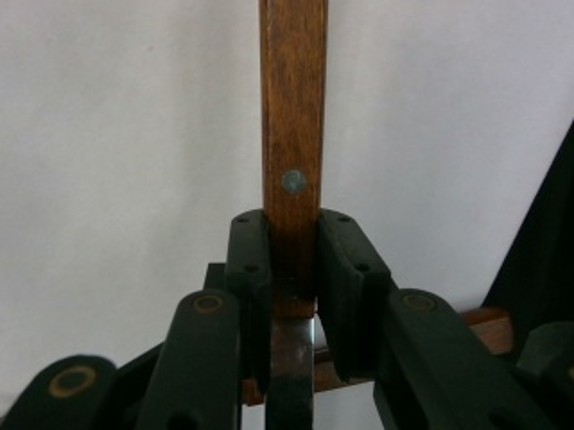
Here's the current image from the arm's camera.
Need to know how much deeper the surface at 92,319 is than the wooden handle at pixel 291,108. I need it in centimetres. Format: JSON Answer: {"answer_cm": 5.3}
What's the camera's distance to the surface at 262,323 (centimetres)? Format: JSON Answer: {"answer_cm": 7.0}
Not the pixel distance, the real one: how far is the wooden handle at pixel 291,108 from the surface at 293,235 (centimetres)? Format: JSON Answer: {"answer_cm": 2.7}
what is distance between the surface at 92,319 and the surface at 223,97
I need it in centimetres. Format: JSON Answer: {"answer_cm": 9.0}
how far away is the surface at 133,151 from the camera in this shot
I need it in centimetres. Format: JSON Answer: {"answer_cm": 12.6}
What's the range from the camera to the surface at 223,97 (centimetres)? Format: JSON Answer: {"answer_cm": 12.7}
